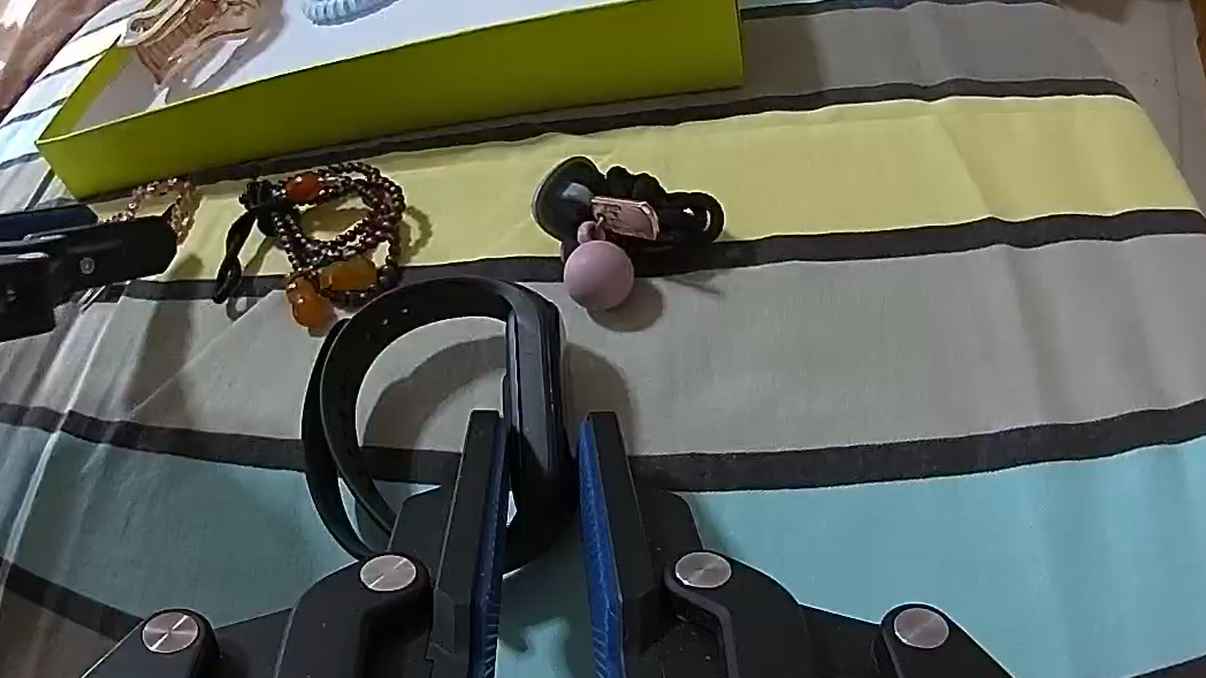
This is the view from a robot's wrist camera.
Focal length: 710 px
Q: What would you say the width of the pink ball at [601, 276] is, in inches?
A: approx. 0.6 inches
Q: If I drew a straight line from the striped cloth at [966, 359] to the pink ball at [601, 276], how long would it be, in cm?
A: approx. 7.9 centimetres
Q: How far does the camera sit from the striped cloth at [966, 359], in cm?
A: approx. 12.3 centimetres
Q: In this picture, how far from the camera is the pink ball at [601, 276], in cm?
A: approx. 15.0 centimetres
